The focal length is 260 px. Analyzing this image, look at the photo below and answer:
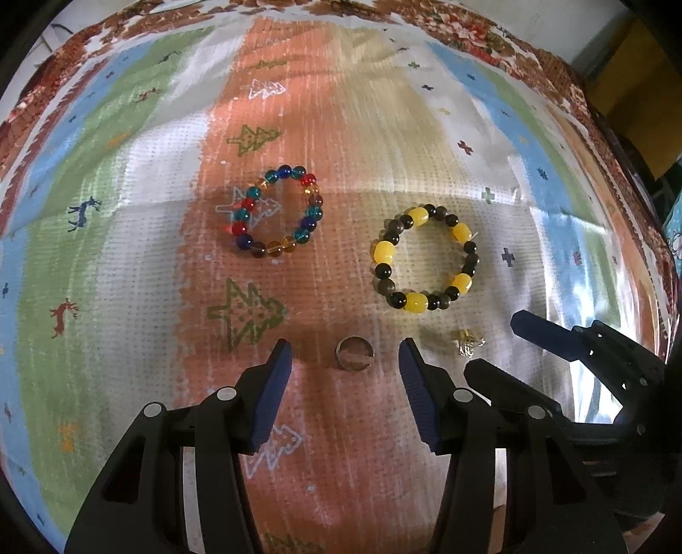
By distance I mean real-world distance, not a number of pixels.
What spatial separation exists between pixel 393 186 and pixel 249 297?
4.83 inches

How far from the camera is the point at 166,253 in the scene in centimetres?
12.9

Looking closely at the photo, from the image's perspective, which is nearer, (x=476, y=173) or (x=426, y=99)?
(x=476, y=173)

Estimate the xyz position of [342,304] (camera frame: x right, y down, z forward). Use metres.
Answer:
(-0.002, 0.012, 0.144)

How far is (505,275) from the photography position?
175 mm

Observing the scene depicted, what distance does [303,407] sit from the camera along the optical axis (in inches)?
4.81

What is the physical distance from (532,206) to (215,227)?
0.28m

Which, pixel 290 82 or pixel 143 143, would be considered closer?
pixel 143 143

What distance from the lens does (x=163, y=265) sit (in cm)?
12.6

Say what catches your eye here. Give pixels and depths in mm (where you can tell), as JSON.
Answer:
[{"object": "striped patterned cloth", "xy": [127, 264], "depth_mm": 119}, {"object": "silver ring", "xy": [353, 359]}, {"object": "multicoloured bead bracelet", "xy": [276, 212]}, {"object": "yellow-and-black bead bracelet", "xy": [424, 258]}, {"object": "small gold charm", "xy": [468, 342], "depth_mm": 153}]

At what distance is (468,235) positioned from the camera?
17.1cm

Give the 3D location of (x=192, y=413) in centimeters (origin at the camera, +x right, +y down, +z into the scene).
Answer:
(-5.2, 4.5, 6.9)

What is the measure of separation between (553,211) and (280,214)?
0.945 feet

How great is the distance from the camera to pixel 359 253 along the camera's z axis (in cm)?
15.6

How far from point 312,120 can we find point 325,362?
18.3 cm

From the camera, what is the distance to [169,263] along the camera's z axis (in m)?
0.13

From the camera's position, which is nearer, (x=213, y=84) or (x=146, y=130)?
(x=146, y=130)

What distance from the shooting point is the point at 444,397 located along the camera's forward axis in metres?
0.08
